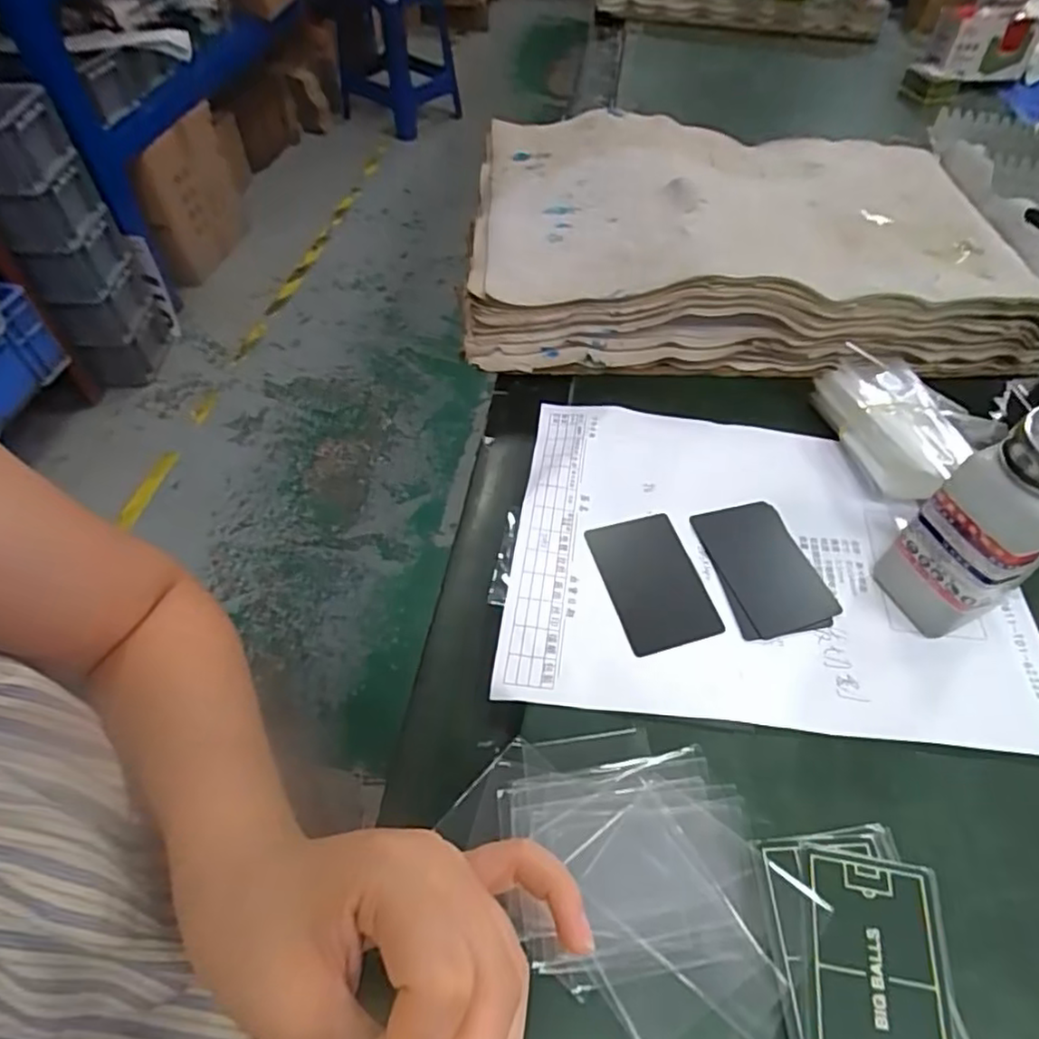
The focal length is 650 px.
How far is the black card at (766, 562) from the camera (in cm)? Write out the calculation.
Opposite edges: (737, 506), (797, 632)
True span: about 8.2 cm
Span in the image = sqrt((797 - 737)^2 + (632 - 506)^2) = 140 px
Distance from the camera = focal length * true span / span in the image = 650 * 8.2 / 140 = 38.1 cm
